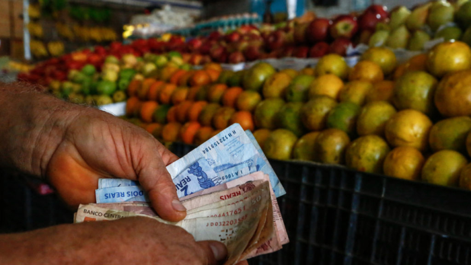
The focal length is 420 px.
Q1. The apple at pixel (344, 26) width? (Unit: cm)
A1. Probably around 7.6 cm.

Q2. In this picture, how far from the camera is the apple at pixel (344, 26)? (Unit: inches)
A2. 45.2 in or so.

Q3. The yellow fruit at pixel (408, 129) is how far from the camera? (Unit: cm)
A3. About 68.3 cm from the camera.

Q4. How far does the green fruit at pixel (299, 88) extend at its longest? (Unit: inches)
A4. Approximately 2.8 in.

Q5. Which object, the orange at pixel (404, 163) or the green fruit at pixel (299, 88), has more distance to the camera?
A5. The green fruit is deeper.

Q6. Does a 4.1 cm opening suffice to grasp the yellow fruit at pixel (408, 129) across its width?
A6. nope

